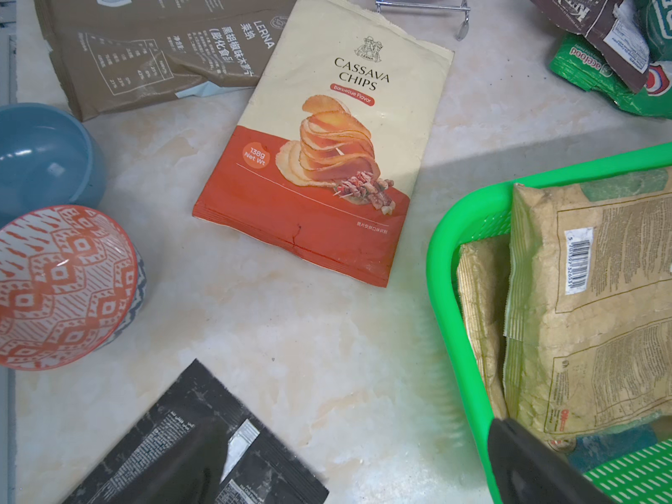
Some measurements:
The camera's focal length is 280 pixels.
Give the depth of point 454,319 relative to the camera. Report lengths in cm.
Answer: The distance from the camera to point 454,319 is 17.9 centimeters.
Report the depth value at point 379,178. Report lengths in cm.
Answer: The z-distance from the camera to point 379,178 is 29.5 centimeters.
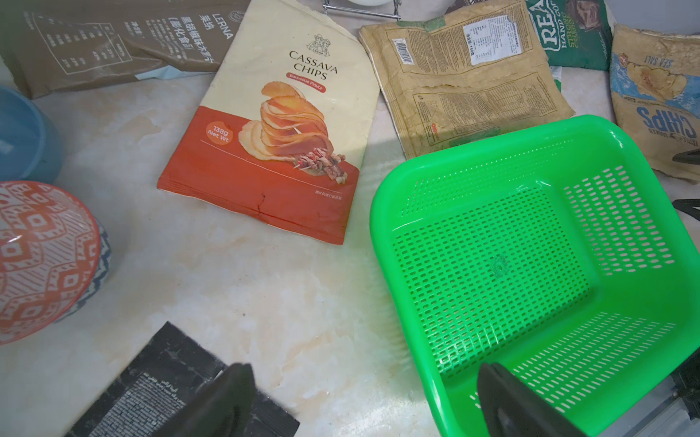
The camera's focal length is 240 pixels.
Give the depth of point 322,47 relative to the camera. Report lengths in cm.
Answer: The distance from the camera to point 322,47 is 32.6 centimeters.
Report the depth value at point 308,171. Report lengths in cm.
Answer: The z-distance from the camera to point 308,171 is 28.6 centimeters.
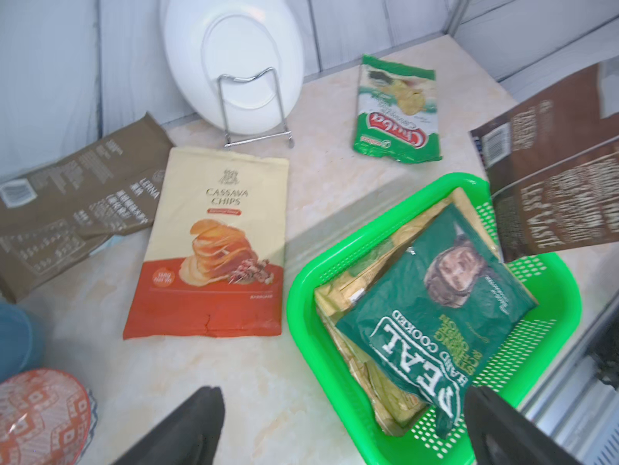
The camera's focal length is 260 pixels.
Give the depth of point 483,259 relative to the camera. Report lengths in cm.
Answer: The distance from the camera to point 483,259 is 36.5 centimeters.
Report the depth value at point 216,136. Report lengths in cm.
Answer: The z-distance from the camera to point 216,136 is 50.3 centimeters.
